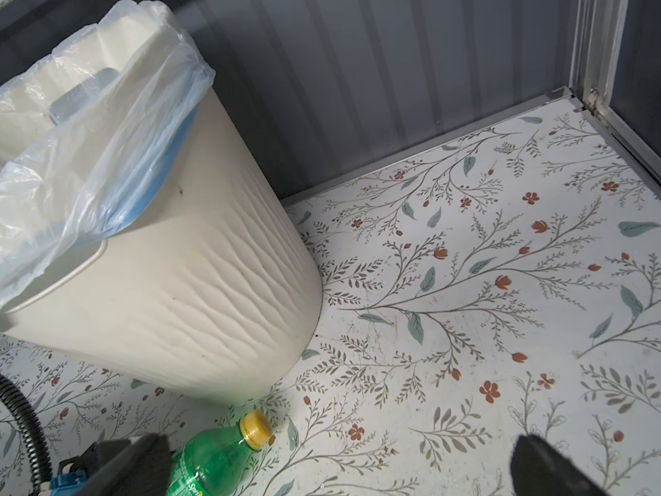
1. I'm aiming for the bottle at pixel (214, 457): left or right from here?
left
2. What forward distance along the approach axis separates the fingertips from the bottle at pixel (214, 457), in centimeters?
14.1 centimeters
